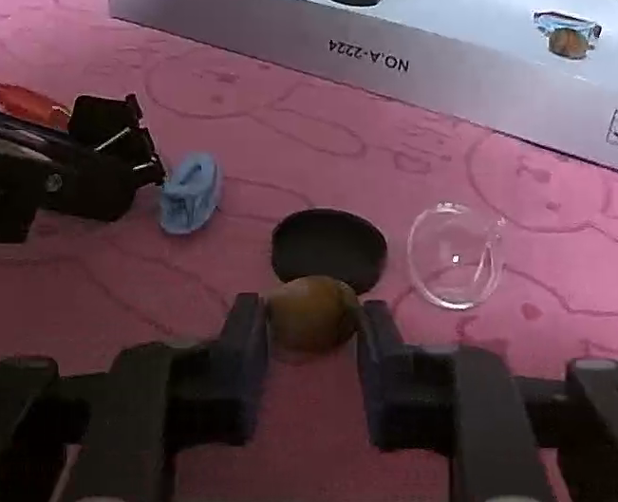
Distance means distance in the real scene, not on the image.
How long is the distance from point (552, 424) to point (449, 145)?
197 millimetres

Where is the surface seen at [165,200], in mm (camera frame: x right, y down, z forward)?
(-42, -14, 204)

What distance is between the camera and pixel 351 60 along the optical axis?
29.8 cm

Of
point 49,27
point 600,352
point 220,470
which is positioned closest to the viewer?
point 220,470

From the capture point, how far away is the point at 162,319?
182mm

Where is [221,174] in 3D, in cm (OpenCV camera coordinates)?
(-3.0, -2.6, 23.9)

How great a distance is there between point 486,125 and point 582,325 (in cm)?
11.7

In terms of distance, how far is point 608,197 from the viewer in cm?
25.9

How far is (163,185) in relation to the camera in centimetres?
20.6

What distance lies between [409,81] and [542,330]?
138 millimetres

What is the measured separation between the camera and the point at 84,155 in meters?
0.182

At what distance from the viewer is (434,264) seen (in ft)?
0.699

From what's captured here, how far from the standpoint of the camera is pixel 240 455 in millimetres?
152

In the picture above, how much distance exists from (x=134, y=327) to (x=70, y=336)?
0.017m

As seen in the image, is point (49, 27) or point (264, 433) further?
point (49, 27)

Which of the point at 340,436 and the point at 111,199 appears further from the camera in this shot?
the point at 111,199

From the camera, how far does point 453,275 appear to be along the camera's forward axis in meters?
0.210

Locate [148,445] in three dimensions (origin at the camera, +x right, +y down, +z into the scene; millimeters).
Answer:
(-17, 21, 72)

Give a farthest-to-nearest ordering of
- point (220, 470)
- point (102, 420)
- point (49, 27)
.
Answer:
point (49, 27) → point (220, 470) → point (102, 420)

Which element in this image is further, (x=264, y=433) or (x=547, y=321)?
(x=547, y=321)

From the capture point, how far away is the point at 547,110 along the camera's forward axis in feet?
0.897

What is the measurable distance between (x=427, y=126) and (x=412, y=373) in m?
0.200

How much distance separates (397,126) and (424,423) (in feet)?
0.659
